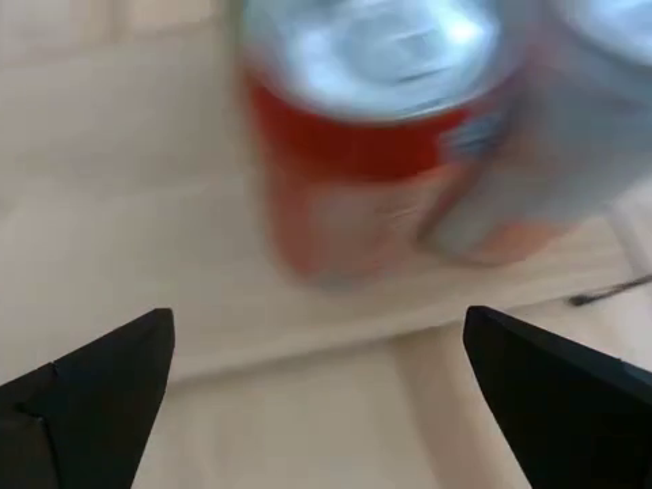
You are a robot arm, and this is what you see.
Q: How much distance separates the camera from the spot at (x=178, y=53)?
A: I'd estimate 24.8 cm.
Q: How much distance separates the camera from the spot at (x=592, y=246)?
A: I'd estimate 21.8 cm.
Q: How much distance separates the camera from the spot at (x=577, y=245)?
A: I'd estimate 21.8 cm.
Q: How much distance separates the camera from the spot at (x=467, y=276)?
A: I'd estimate 21.1 cm.
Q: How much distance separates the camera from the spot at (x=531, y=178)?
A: I'd estimate 13.9 cm.
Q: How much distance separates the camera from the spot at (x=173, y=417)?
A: I'd estimate 22.0 cm.
